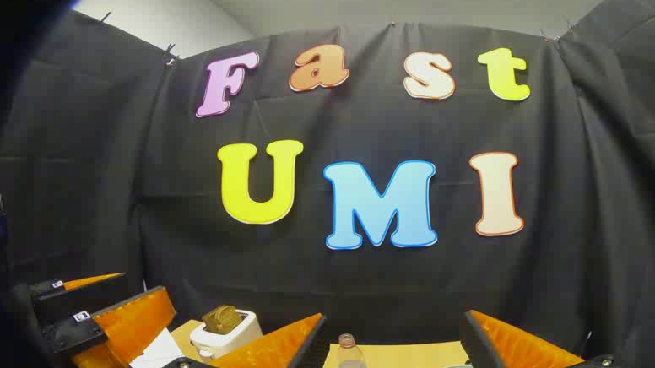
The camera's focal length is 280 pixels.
> In this picture, how far from the camera is point (322,65)? Report lengths in metres.
Around 0.961m.
> which one closer to camera, point (595,274) or point (205,287)?
Point (595,274).
> Say the depth of point (178,308). Report lengths in metres.
Around 0.869m.
> Say the depth of point (187,171). Report lengths in metres.
Around 0.963m.
> I'm checking: point (280,132) further than 0.7m from the camera?
Yes.
